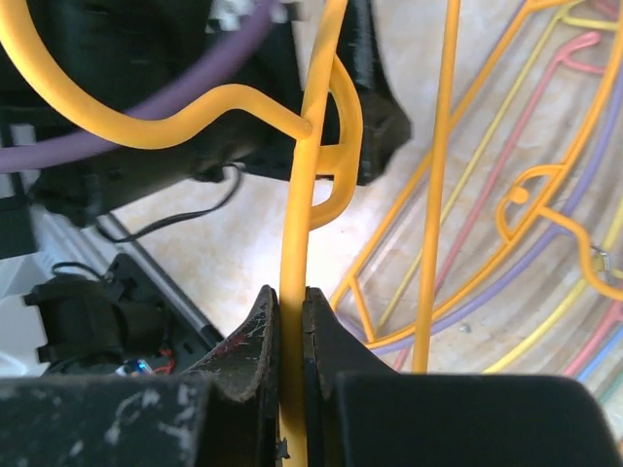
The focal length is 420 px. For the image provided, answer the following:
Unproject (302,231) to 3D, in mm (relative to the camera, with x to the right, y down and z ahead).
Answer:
(-3, -1, 118)

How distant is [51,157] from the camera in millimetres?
124

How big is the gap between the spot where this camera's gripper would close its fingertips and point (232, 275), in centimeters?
30.4

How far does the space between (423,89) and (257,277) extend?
23.8cm

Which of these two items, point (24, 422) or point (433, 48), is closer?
point (24, 422)

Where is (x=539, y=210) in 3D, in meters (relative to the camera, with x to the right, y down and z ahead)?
(0.156, -0.016, 0.287)

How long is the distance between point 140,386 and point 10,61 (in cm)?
13.2

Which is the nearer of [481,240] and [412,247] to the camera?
[481,240]

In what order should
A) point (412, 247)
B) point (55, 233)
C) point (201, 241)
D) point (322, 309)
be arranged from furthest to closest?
point (55, 233) > point (201, 241) > point (412, 247) > point (322, 309)

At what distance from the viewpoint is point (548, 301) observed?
0.315 meters

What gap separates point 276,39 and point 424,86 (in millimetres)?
206

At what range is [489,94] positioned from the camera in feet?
1.138

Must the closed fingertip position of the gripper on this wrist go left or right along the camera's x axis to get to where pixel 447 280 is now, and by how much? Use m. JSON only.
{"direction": "right", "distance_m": 0.117}

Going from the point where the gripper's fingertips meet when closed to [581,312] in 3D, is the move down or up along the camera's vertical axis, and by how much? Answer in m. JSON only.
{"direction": "down", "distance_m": 0.036}

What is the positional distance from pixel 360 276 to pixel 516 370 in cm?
14.4

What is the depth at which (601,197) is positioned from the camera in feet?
1.005

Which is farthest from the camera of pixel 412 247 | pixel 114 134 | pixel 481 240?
pixel 412 247

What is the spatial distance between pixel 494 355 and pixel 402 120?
197 millimetres

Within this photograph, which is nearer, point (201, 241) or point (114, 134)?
point (114, 134)

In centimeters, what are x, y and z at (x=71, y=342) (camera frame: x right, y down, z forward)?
(-19.6, 8.9, 33.9)

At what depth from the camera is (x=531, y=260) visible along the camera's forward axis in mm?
307

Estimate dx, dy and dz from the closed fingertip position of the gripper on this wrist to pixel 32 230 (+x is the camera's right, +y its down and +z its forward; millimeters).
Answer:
(-100, -23, 7)

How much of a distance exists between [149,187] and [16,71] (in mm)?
69

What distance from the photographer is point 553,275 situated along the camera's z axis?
315 millimetres

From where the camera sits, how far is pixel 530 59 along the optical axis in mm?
335

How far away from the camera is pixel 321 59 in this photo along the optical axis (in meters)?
0.124

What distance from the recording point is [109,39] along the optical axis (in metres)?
0.123
